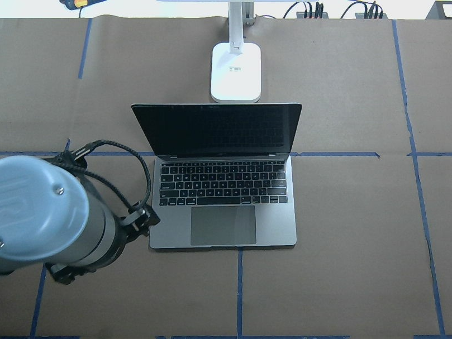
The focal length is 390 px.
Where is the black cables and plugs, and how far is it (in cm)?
(372, 11), 113.6 cm
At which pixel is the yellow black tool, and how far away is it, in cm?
(73, 5), 118.9 cm
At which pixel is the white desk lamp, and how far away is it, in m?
(236, 65), 0.960 m
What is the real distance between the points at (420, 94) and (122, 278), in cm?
81.7
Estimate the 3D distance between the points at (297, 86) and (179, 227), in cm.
45.6
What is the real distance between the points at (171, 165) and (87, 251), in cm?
52.5
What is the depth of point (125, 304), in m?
0.778
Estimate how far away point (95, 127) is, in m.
0.922
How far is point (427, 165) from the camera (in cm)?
89.3
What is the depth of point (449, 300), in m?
0.788
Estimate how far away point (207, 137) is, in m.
0.897
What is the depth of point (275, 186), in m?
0.858
